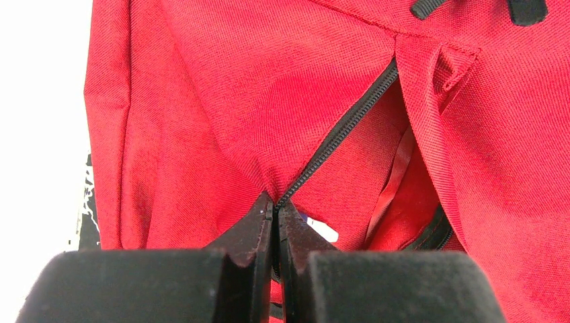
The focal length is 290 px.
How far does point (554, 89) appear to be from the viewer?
0.14 metres

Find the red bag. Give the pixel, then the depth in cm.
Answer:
(269, 101), 14.5 cm

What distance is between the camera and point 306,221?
0.23m

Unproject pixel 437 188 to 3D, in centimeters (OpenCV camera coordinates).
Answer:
(7.9, 1.2, 14.5)

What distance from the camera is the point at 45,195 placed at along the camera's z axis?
0.34 m

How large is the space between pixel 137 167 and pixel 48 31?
0.577 feet

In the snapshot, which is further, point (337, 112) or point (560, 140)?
point (560, 140)

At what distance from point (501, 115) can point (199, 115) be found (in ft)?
0.63

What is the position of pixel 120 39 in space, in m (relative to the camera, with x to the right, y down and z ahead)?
(-0.113, -0.089, 0.204)

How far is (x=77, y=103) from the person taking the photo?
30.2 centimetres

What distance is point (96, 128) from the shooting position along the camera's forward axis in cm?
22.6

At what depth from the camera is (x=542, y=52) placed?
137 mm

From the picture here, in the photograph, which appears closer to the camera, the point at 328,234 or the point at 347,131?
the point at 347,131

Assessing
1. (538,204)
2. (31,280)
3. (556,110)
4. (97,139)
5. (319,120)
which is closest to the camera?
(319,120)

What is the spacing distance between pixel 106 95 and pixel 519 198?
304mm

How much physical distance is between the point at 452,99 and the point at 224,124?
12.4 centimetres

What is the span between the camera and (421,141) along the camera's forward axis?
13.3cm

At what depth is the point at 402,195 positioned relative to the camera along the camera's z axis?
8.62 inches
